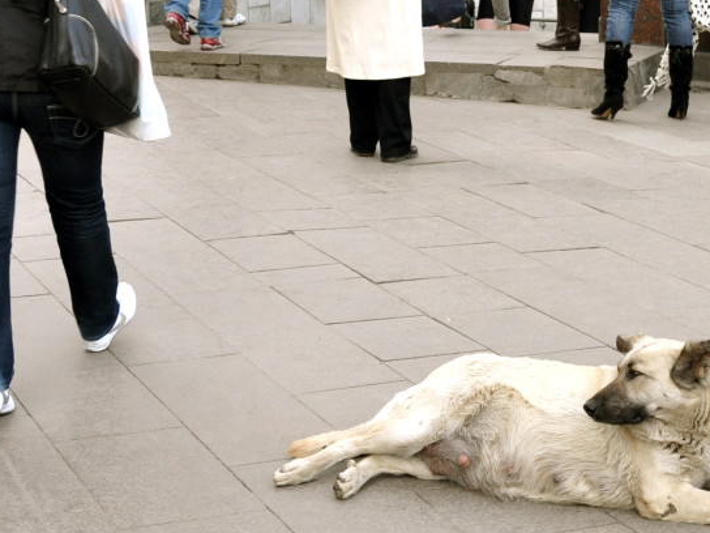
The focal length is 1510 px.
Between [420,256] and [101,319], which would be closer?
[101,319]

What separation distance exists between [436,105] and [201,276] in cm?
399

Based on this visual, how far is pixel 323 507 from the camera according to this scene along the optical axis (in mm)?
4003

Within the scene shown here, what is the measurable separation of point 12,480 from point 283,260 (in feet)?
7.41

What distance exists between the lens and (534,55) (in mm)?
10004

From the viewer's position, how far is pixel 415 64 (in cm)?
781

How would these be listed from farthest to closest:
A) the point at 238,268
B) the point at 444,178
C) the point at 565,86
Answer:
the point at 565,86, the point at 444,178, the point at 238,268

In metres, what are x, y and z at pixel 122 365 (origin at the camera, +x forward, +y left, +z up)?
(5.03, 0.78, -0.33)

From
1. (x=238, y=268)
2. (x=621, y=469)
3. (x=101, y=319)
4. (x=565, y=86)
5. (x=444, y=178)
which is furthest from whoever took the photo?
(x=565, y=86)

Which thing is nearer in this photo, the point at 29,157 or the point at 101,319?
the point at 101,319

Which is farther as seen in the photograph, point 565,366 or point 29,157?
point 29,157

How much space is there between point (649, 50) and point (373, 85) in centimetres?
295

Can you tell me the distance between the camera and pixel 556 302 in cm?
570

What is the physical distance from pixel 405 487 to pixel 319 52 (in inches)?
262

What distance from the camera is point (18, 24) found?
433cm

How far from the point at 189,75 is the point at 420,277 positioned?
5094mm

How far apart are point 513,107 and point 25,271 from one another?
4322 mm

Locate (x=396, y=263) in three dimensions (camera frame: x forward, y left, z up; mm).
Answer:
(6195, -168, 14)

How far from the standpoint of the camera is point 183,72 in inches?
421

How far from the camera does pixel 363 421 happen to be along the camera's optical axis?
4.55 m

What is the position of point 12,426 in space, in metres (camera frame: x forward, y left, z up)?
(4.50, 1.02, -0.48)

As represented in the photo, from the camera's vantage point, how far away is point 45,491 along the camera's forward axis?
4059mm

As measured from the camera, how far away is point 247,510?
3971mm
